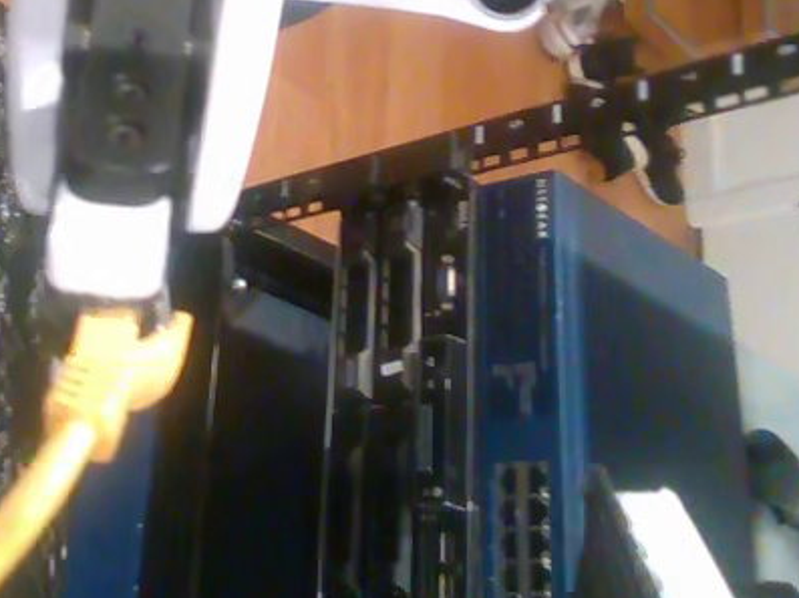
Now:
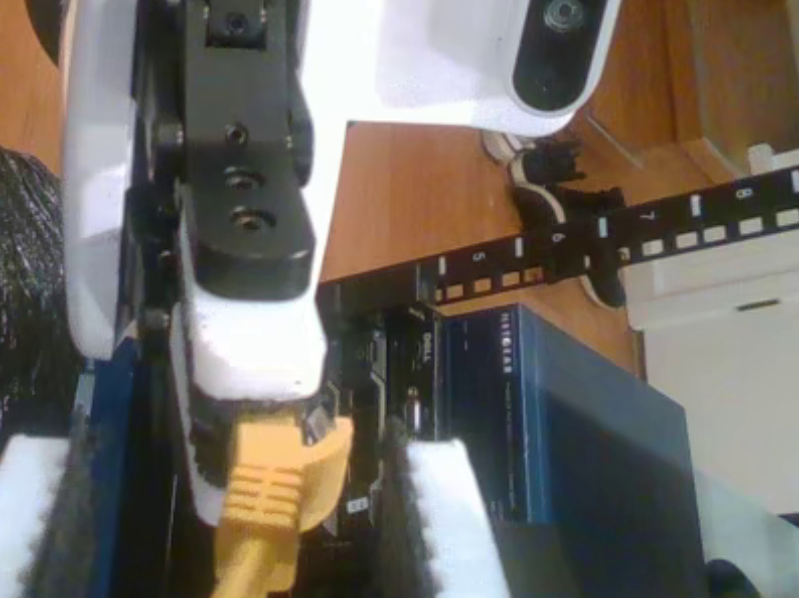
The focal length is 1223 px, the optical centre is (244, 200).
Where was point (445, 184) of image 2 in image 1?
[500, 82]
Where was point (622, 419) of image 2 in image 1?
[661, 288]
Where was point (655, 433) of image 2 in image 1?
[694, 301]
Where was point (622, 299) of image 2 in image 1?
[680, 197]
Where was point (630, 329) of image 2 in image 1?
[689, 226]
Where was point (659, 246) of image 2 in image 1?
[699, 108]
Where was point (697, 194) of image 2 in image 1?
[739, 53]
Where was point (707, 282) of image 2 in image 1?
[769, 179]
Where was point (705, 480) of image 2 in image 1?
[748, 354]
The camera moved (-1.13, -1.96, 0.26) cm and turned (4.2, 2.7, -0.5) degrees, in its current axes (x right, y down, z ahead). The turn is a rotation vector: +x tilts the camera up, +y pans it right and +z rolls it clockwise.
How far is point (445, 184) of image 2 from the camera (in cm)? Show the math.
In image 1: (500, 82)
Lens distortion: small
Without the rotation = (500, 82) rotated by (-4.2, -2.7, 0.5) degrees = (440, 175)
Parallax in y = 175 - 184 = -9 px, too small to triangulate
Depth ≈ 269.7 cm
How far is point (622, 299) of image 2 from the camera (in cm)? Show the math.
In image 1: (680, 197)
Lens distortion: small
Without the rotation = (680, 197) rotated by (-4.2, -2.7, 0.5) degrees = (617, 290)
Parallax in y = 290 - 299 = -9 px, too small to triangulate
Depth ≈ 295.5 cm
